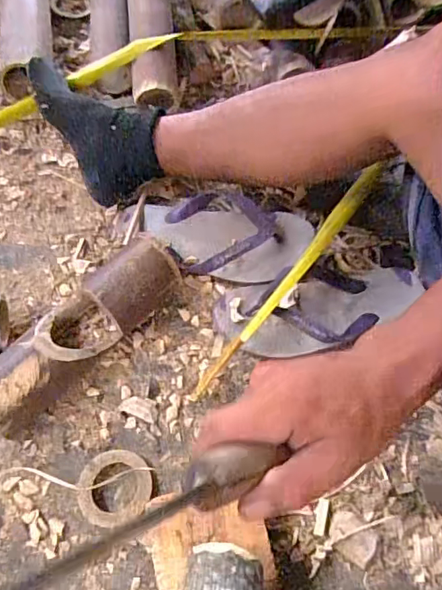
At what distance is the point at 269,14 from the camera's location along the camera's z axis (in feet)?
2.483

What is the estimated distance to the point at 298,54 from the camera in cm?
79.8

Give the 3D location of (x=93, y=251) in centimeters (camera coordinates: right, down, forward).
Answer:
(-17.1, -5.5, 66.4)

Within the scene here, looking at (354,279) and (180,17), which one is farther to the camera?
(180,17)

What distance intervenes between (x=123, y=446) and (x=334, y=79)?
44.7 cm

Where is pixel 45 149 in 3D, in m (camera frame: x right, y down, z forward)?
(-0.258, -0.210, 0.736)

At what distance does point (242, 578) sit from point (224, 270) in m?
0.363

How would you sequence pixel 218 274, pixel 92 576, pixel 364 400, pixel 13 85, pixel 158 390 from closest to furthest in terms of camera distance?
1. pixel 364 400
2. pixel 92 576
3. pixel 158 390
4. pixel 218 274
5. pixel 13 85

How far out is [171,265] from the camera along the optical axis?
0.611 m

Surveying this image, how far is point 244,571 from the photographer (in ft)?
1.352

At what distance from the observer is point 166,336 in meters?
0.622

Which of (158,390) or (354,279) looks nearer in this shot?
(158,390)

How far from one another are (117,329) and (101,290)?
0.052 meters

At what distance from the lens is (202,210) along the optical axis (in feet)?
2.268

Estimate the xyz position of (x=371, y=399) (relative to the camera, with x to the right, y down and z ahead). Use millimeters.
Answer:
(86, 62, 305)

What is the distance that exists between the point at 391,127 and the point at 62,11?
2.089 ft

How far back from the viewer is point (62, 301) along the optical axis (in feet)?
2.058

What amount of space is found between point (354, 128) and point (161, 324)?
299mm

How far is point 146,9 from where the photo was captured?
78.3 cm

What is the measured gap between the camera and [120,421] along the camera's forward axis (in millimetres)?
567

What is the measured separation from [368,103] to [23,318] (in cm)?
45.1

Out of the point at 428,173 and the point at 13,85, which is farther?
the point at 13,85

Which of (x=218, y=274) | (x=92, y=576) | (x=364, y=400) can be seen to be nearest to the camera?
(x=364, y=400)
